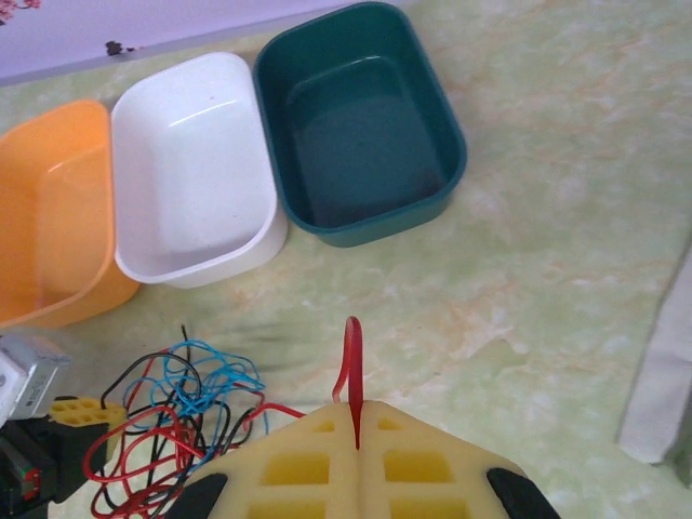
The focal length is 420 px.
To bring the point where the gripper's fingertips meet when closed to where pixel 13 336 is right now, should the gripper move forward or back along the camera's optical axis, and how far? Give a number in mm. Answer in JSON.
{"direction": "forward", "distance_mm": 166}

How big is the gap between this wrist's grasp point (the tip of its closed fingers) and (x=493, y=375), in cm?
28.3

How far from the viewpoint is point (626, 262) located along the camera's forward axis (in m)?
0.351

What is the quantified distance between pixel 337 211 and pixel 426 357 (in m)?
0.165

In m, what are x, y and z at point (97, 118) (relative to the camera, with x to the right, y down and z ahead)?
(-0.286, -0.161, 0.474)

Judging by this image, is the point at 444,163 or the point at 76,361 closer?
the point at 444,163

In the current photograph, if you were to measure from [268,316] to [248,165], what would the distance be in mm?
173

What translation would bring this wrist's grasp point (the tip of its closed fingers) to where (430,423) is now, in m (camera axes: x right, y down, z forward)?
(0.065, 0.096, 0.249)

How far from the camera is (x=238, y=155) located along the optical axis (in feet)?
1.551

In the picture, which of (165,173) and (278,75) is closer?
(278,75)

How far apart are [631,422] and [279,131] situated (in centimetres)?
39.8

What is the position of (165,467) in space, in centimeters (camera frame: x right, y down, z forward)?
(-16.3, 18.5, 37.2)

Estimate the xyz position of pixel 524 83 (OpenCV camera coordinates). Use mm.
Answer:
(181, -182, 430)

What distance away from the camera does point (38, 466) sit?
9.88 inches

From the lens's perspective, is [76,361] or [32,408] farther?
[76,361]

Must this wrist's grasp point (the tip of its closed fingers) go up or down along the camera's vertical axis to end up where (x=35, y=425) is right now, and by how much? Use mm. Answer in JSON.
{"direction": "down", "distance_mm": 73}

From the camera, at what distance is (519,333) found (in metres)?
0.351

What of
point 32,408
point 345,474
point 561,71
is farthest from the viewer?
point 561,71

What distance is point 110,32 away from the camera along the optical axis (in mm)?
581

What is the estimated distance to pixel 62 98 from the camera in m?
0.578

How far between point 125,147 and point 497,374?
0.440 metres

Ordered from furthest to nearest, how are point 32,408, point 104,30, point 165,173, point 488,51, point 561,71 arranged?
point 104,30, point 165,173, point 488,51, point 561,71, point 32,408

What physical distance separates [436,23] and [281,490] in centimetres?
53.3

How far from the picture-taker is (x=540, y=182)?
0.391 m

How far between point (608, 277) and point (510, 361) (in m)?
0.109

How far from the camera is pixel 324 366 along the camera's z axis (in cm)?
37.6

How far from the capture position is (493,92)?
0.435m
